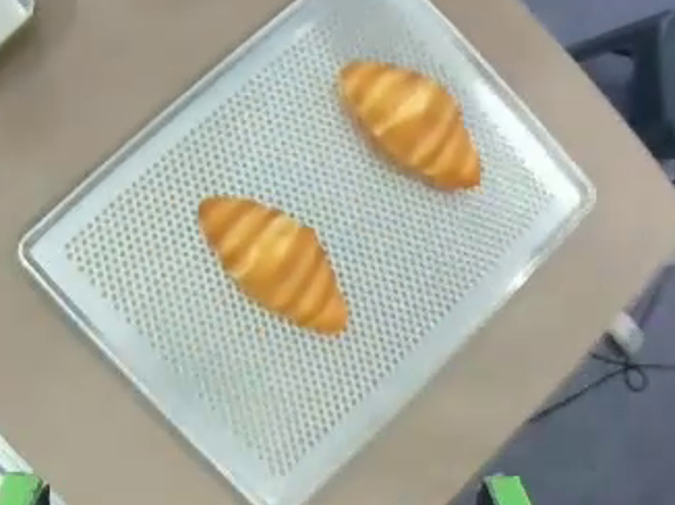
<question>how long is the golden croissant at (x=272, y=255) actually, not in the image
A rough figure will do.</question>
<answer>131 mm</answer>
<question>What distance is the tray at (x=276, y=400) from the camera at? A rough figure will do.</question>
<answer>598 mm</answer>
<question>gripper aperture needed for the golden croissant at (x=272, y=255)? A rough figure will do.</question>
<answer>66 mm</answer>
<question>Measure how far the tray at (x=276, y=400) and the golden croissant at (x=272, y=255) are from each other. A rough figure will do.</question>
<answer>122 mm</answer>
